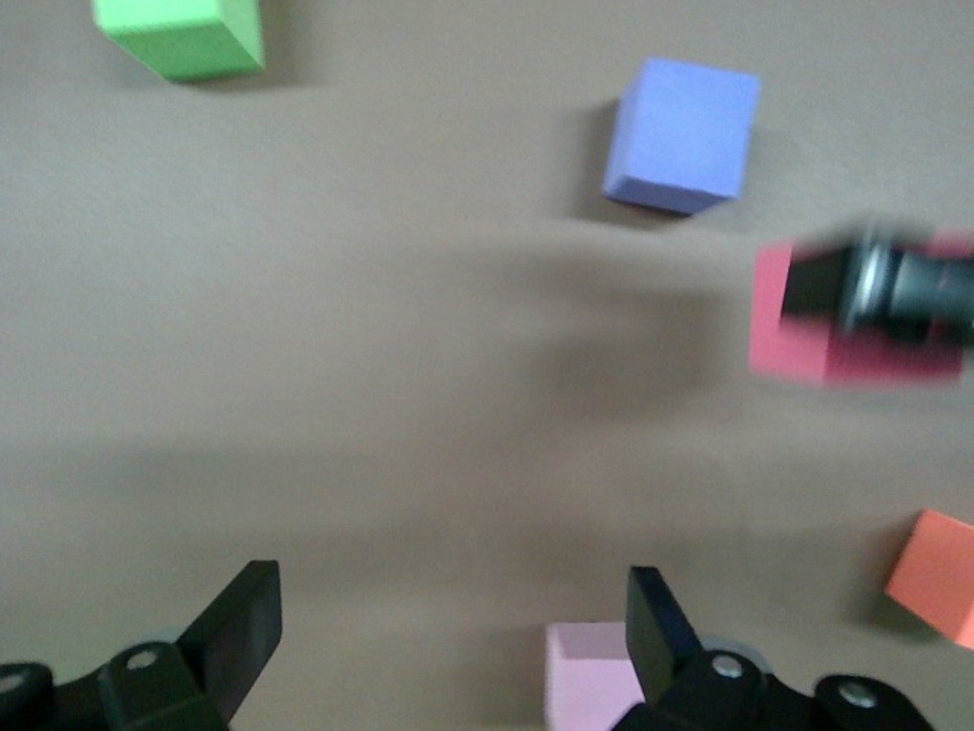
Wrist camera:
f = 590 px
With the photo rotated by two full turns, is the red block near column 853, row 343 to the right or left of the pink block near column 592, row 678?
Right.
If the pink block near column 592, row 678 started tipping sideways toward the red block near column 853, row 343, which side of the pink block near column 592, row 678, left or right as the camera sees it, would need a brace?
Right.
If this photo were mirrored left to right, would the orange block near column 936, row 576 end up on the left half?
Yes.
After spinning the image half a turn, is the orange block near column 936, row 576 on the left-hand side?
Yes.
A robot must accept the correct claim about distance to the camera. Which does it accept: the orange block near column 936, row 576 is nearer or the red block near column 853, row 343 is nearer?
The red block is nearer.
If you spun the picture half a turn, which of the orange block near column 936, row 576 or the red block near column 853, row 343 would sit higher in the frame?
The orange block.
